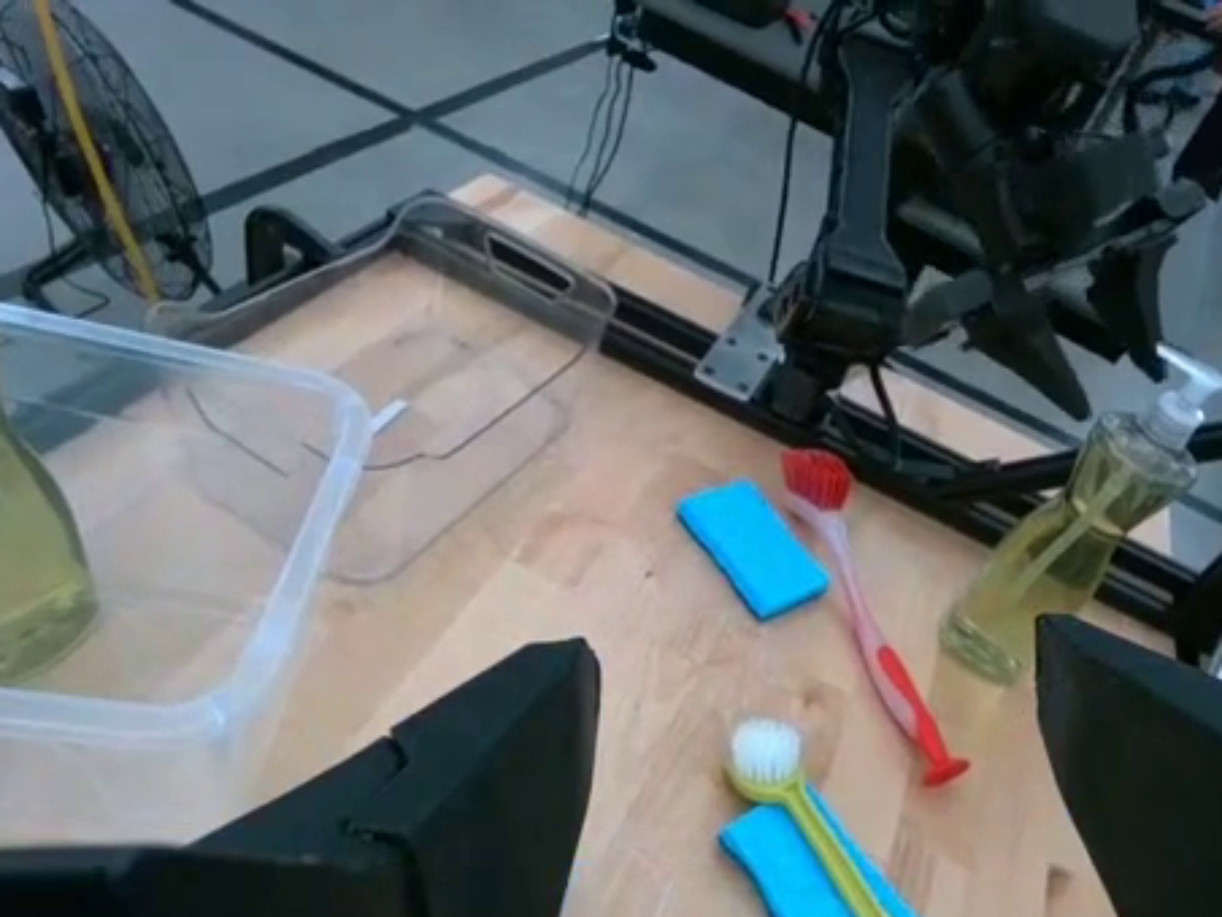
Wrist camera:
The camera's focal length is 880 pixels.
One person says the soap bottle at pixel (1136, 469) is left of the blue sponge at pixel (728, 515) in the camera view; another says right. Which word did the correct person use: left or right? right
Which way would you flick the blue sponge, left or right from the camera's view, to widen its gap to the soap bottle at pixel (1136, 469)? left
